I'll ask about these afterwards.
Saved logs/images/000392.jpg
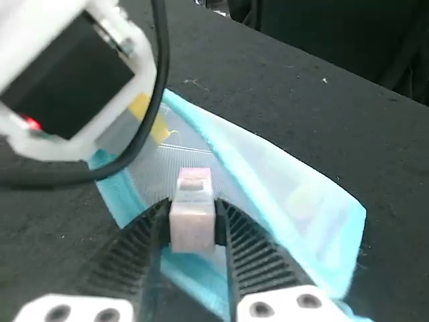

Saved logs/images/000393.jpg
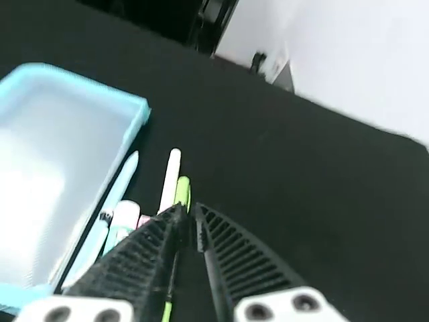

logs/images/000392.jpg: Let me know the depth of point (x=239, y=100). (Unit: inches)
Looking through the camera, point (x=239, y=100) is about 13.8 inches away.
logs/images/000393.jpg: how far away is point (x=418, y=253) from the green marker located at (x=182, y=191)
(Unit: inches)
As the crow flies, the green marker located at (x=182, y=191) to point (x=418, y=253) is 11.2 inches.
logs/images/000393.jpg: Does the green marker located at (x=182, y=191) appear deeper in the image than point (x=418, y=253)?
no
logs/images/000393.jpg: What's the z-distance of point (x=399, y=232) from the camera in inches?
The depth of point (x=399, y=232) is 14.1 inches.
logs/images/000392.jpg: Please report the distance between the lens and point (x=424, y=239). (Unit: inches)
Relative to the camera, point (x=424, y=239) sits at a depth of 9.8 inches.
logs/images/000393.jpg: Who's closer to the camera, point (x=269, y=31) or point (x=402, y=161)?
Of point (x=269, y=31) and point (x=402, y=161), the lower depth value goes to point (x=402, y=161).
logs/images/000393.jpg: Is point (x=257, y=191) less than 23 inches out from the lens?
yes
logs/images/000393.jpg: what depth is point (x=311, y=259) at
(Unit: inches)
The estimated depth of point (x=311, y=259) from the camera is 11.6 inches.
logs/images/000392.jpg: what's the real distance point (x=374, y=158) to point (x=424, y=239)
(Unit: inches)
The distance from point (x=374, y=158) to point (x=424, y=239) is 3.4 inches.
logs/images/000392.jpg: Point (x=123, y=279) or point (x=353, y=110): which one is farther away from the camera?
Of point (x=123, y=279) and point (x=353, y=110), the camera is farther from point (x=353, y=110).
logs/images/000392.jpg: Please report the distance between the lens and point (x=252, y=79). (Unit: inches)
The range from the camera to point (x=252, y=79) is 14.9 inches.
